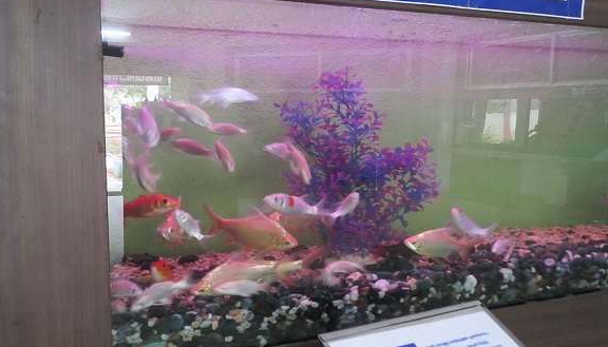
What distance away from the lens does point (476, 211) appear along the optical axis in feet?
6.81

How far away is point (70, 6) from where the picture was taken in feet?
3.77

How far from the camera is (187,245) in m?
1.60

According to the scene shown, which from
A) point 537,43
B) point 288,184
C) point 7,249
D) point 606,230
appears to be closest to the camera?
point 7,249

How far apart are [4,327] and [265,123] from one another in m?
0.98

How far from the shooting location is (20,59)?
110 cm

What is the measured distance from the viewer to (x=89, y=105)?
1.18 meters

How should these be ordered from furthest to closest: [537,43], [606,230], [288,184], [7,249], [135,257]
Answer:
[606,230], [537,43], [288,184], [135,257], [7,249]

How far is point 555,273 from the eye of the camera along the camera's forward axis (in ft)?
6.78

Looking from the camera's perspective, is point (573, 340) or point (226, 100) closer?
point (226, 100)

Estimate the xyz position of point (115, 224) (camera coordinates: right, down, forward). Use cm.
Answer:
(-55, 15, 134)

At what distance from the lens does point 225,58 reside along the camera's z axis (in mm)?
1569

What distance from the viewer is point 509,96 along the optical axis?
2129 mm

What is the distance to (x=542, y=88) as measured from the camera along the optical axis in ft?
7.25

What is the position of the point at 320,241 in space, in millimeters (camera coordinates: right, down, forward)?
(60, 253, 1777)

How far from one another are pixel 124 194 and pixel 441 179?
1268 millimetres

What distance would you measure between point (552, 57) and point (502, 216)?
73 centimetres

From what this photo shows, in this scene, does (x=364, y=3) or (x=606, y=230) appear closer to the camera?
(x=364, y=3)

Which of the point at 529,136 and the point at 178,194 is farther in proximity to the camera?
the point at 529,136

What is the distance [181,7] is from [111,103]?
0.37 metres

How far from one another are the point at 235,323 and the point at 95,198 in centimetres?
63

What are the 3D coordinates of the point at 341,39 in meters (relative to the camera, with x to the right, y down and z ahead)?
(0.13, -0.49, 1.72)

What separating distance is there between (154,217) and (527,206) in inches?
67.7
